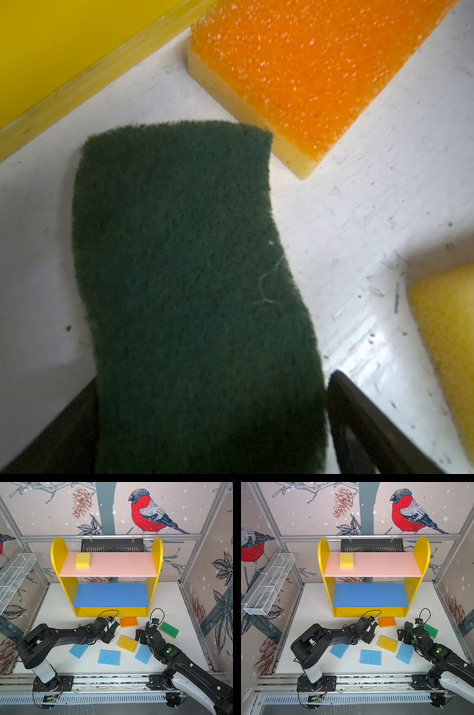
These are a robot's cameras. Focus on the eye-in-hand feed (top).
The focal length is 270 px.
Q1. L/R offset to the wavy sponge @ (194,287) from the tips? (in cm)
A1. Left 0.8cm

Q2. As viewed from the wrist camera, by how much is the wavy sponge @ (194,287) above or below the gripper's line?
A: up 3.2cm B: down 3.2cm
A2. A

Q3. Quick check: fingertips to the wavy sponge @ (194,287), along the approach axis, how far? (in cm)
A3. 0.9cm

